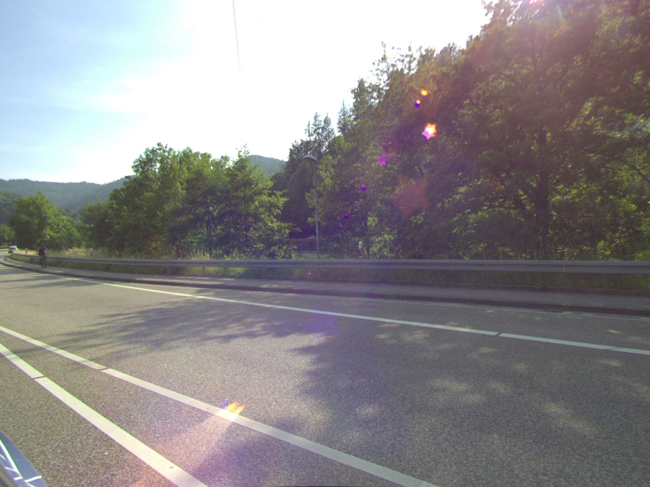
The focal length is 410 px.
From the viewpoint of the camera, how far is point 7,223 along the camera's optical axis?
7644cm

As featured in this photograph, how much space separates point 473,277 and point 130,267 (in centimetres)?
1781

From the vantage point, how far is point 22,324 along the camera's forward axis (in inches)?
338

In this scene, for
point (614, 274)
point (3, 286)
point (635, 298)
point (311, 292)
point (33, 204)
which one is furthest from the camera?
point (33, 204)

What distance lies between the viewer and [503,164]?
13390 mm

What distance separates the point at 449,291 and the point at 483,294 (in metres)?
0.98

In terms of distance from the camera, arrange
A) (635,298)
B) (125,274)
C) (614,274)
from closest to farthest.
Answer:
(635,298)
(614,274)
(125,274)

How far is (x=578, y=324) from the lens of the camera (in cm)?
761

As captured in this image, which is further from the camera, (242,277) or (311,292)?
(242,277)

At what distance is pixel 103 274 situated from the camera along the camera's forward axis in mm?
21885

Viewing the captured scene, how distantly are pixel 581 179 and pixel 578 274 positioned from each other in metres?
6.04

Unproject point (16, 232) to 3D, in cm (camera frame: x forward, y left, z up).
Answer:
(7476, 5724, 195)

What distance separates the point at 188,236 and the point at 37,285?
30.8ft

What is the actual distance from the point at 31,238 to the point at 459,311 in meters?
85.8

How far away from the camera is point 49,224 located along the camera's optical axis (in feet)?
251

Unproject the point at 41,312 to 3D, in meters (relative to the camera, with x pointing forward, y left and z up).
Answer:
(10.25, 7.21, -1.71)

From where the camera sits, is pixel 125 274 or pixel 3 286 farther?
pixel 125 274

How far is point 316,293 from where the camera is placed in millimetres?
12711

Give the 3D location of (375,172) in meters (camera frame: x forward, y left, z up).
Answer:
(21.61, -2.68, 3.67)

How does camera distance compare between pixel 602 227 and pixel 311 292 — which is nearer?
pixel 311 292

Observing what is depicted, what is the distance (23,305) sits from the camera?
11.6 metres

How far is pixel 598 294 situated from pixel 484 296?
2.64m

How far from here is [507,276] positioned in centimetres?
1157
